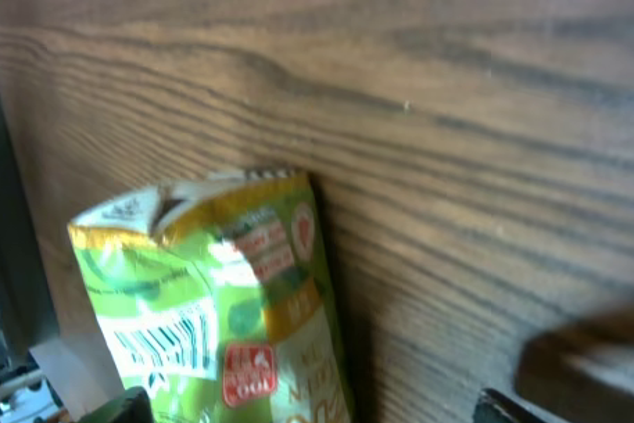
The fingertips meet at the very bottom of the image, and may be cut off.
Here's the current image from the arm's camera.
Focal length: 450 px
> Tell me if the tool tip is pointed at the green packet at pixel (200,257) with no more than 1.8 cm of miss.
no
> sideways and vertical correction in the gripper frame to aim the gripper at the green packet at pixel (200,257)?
left 2.4 cm, up 2.8 cm
